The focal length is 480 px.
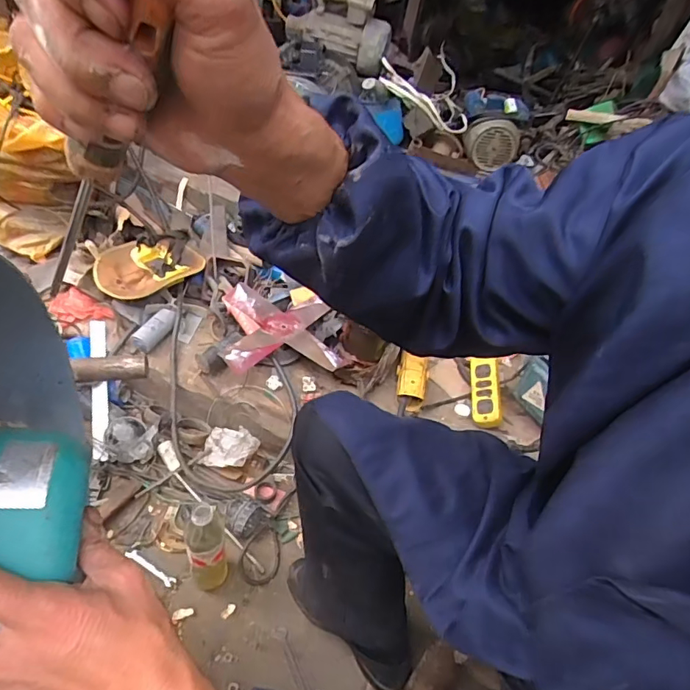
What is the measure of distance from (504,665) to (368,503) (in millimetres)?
200

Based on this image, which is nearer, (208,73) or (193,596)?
(208,73)

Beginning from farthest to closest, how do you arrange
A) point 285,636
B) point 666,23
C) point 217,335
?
point 666,23
point 217,335
point 285,636

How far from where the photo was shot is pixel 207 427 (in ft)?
3.775

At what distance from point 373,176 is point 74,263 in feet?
3.821

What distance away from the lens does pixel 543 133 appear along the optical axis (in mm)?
1856

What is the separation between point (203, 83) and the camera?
0.187 metres

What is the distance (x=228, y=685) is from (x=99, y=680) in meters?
0.614

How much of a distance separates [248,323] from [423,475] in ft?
2.201

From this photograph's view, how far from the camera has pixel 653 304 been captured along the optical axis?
0.257m

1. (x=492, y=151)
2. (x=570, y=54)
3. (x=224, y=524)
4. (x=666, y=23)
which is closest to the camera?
(x=224, y=524)

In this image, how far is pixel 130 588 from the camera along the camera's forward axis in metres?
0.312

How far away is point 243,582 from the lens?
35.50 inches

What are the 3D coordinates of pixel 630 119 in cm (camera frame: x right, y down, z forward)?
(90.9, -71.7, 153.8)

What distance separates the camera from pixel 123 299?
1.111m

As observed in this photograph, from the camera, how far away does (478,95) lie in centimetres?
164.6

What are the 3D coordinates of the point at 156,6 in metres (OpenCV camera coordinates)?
(-0.067, -0.120, 0.171)

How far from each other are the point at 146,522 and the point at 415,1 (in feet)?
7.240

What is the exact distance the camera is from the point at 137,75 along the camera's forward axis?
17.9cm

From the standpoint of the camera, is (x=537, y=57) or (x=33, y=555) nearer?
(x=33, y=555)

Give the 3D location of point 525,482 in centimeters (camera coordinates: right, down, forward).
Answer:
(21.4, 16.3, 57.3)

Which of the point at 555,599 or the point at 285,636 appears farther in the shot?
the point at 285,636

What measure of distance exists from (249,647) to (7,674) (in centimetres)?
65.9
